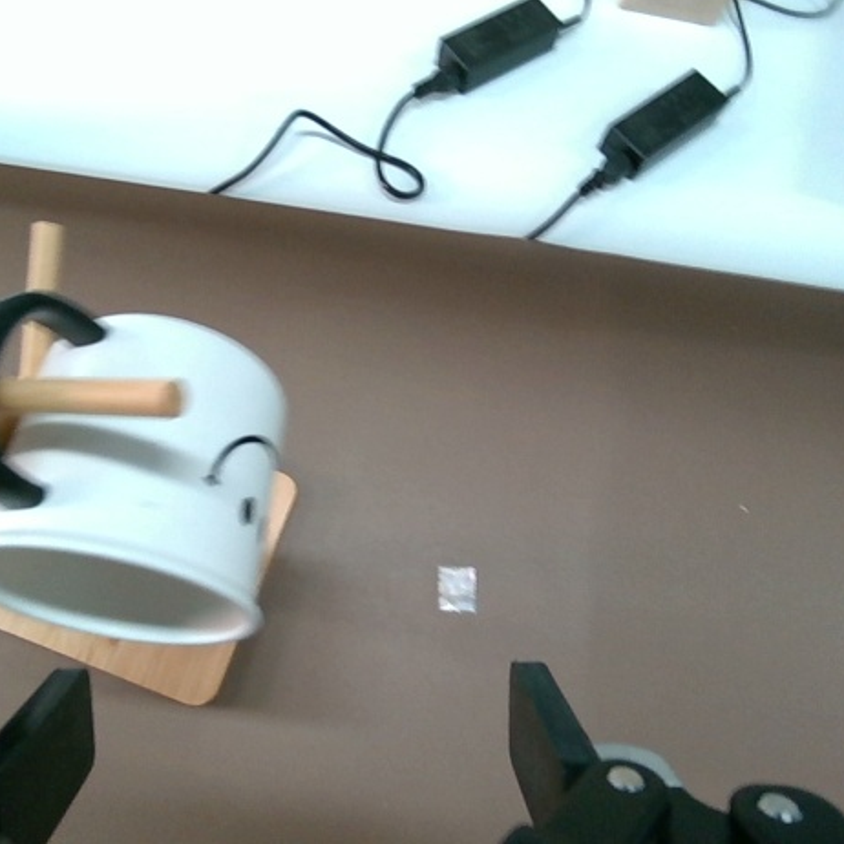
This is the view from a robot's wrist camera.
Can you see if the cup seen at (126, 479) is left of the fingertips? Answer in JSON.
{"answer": true}
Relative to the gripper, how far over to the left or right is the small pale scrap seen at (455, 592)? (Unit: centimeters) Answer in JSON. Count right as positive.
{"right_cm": 8.2}
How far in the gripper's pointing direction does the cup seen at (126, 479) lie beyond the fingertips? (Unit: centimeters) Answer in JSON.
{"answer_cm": 3.9}
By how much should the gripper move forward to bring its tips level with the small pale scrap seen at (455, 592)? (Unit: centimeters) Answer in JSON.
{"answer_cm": 30.9}
